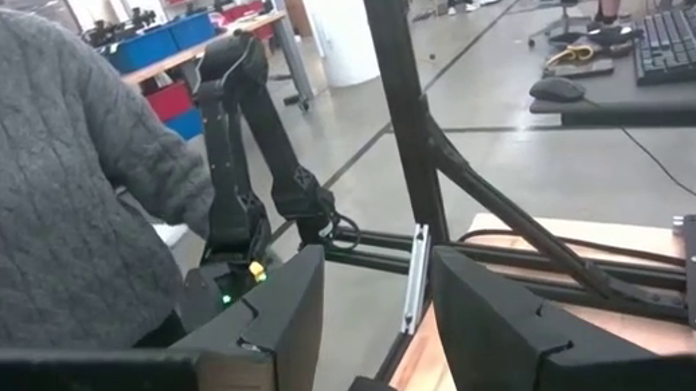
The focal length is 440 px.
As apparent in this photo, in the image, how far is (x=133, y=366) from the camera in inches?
1.36

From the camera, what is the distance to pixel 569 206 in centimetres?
219.6

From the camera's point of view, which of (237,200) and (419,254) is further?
(419,254)

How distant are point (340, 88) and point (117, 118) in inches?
178.32

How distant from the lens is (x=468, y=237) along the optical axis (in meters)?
0.735

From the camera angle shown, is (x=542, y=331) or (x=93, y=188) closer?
(x=542, y=331)

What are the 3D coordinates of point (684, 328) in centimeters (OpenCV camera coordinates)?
(38.6, 15.3, 50.7)

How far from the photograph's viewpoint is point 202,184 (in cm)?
62.1

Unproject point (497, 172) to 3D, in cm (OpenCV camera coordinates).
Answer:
(90.2, -13.9, 264.3)

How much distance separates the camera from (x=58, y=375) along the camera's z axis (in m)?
0.035

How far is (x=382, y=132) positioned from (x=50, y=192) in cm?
315.2

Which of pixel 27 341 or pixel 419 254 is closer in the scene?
pixel 27 341

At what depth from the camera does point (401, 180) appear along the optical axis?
2.762 m

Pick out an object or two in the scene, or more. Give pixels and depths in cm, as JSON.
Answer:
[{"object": "grey sweater", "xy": [27, 172], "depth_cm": 45.9}]

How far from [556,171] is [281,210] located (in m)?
2.180

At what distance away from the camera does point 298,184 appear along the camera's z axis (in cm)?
71.7

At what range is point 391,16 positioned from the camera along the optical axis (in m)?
0.479

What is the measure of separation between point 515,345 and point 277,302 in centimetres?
3.8
